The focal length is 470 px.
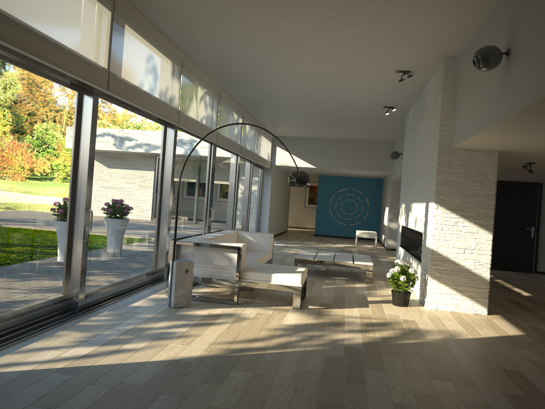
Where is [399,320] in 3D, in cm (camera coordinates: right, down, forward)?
(135, 129, 502)

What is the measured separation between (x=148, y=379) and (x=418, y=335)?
8.66 feet

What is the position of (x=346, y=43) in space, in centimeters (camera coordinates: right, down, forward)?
(86, -180, 547)

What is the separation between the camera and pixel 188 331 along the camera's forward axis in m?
4.06

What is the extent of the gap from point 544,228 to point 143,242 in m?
8.57

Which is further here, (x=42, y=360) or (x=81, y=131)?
(x=81, y=131)

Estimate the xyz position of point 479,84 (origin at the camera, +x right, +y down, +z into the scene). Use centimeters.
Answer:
(201, -111, 458)

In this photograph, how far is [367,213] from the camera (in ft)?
55.0

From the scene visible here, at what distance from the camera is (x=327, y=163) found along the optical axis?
13576mm

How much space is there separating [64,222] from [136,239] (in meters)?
1.38

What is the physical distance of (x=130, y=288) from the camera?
18.0ft

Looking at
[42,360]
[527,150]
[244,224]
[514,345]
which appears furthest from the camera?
[244,224]

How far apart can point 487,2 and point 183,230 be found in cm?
483

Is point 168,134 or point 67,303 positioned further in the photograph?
point 168,134

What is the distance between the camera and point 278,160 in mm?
13798

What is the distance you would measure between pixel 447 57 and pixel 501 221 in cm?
585

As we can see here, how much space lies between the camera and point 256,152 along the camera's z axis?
11.6 meters

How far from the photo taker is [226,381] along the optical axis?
119 inches

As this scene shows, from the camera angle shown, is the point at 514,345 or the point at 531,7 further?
the point at 514,345

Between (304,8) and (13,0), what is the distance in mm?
2539

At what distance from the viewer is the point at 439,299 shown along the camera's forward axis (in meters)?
5.66

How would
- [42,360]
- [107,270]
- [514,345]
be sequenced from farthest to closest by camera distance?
[107,270]
[514,345]
[42,360]

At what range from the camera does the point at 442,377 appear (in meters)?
3.38
